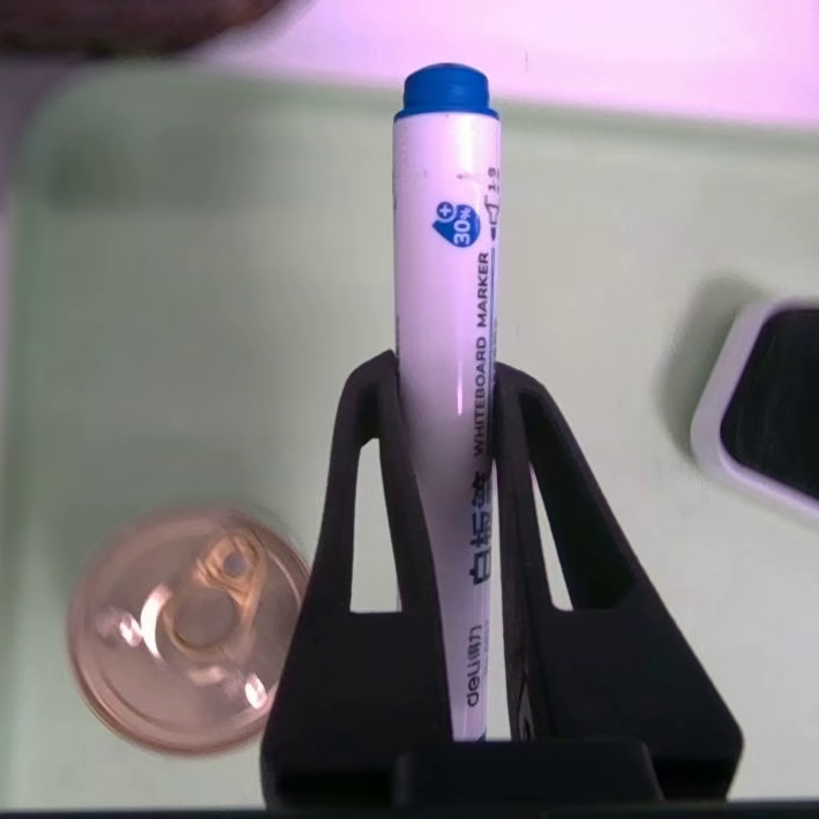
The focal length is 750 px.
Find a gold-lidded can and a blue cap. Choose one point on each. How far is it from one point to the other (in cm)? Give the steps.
Gold-lidded can: pixel (187, 598), depth ≈ 19.7 cm
Blue cap: pixel (449, 84), depth ≈ 11.3 cm
Offset across the image ≈ 11.8 cm
Depth offset = 19.7 − 11.3 = 8.4 cm
Total distance = √(offset across the image² + depth offset²) = √(11.8² + 8.4²) = 14.5 cm
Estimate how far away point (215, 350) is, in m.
0.233
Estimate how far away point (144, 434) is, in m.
0.231
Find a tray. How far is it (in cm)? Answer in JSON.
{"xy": [202, 192], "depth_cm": 23.4}
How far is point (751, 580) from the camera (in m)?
0.247
